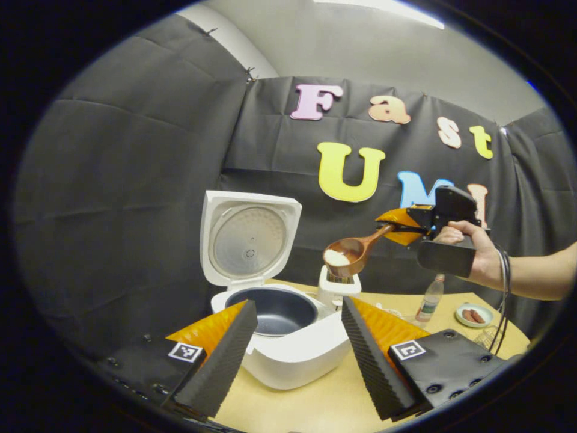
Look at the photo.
Looking at this photo, what's the depth of the spot at pixel column 405, row 119?
Answer: about 838 mm
Quick one: depth of the spot at pixel column 259, row 208?
Answer: about 423 mm
how much behind the spot at pixel column 170, row 319 is the spot at pixel column 246, row 123
Answer: about 343 mm
